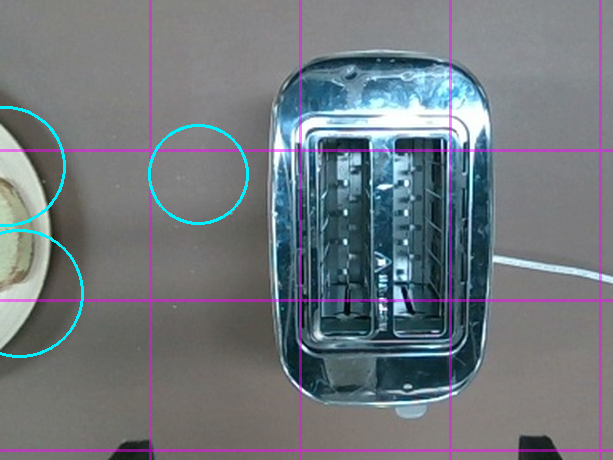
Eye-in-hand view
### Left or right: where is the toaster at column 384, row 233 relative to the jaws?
Right.

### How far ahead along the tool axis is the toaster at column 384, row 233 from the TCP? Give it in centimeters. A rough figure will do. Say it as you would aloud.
Twenty-seven centimetres.

